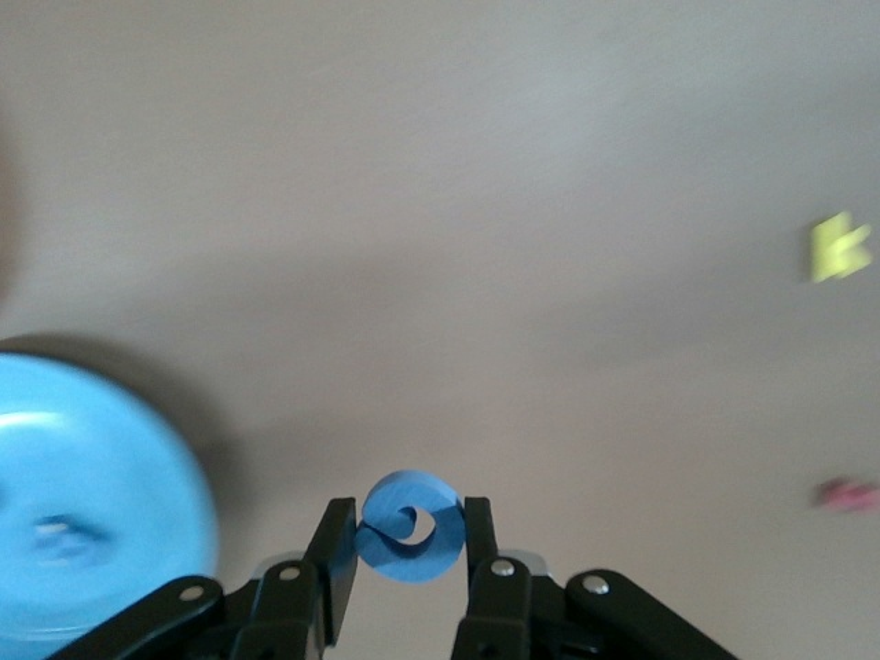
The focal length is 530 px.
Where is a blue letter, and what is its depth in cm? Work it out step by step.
Position in the image: (406, 525)
Edges: (401, 580), (425, 472)
Apparent size = √((425 - 401)² + (580 - 472)²) = 111 px
Physical size ≈ 3.2 cm
Depth = focal length × physical size / apparent size = 530 × 3.2 / 111 = 15.3 cm
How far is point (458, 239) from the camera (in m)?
0.287
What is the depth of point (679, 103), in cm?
28.1
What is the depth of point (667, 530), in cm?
34.2
